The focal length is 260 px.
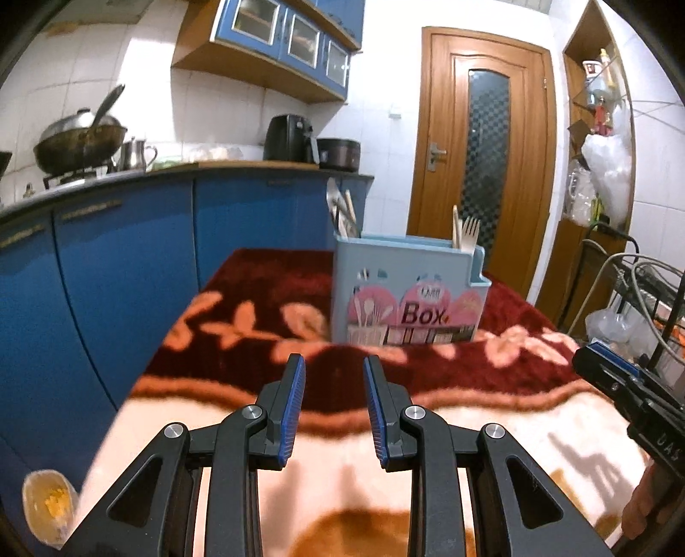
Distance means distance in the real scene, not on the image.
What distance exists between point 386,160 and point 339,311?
1507 millimetres

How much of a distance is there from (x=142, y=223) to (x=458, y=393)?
26.09 inches

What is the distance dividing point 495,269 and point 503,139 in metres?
0.802

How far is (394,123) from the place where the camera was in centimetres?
136.3

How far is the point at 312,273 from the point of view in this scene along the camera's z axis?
450 millimetres

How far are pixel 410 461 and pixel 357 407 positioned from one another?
0.472 feet

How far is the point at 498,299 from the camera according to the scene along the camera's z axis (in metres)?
0.407

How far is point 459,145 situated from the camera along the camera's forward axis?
1.249 meters

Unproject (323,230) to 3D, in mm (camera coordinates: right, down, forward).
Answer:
(-64, -302, 1258)

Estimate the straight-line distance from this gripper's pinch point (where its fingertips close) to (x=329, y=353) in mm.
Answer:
129

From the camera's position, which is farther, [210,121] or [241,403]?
[210,121]

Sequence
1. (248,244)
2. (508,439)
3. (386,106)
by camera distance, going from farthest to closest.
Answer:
1. (386,106)
2. (248,244)
3. (508,439)

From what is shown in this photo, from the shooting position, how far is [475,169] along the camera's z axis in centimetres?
126.5

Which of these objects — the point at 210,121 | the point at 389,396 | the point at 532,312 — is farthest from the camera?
the point at 210,121

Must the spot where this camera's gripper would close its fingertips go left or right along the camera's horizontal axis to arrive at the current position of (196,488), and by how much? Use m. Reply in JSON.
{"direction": "left", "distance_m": 0.044}

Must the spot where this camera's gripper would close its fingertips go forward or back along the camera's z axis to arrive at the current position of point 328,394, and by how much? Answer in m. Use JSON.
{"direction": "forward", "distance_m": 0.080}

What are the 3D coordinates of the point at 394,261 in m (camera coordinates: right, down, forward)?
(0.056, -0.031, 0.251)

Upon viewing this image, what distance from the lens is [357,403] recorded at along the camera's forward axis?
0.668 feet

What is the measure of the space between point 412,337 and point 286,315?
6.16 inches

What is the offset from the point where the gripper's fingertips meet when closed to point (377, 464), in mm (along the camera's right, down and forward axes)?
(28, 82, 22)

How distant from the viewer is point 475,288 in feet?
0.901

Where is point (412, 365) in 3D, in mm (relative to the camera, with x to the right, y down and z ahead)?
(75, 72, 249)

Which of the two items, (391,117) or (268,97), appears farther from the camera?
(391,117)

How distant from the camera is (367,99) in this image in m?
1.364

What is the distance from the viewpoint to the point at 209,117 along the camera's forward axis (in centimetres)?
95.2

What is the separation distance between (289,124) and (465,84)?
1.083 metres

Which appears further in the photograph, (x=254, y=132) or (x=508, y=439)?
(x=254, y=132)
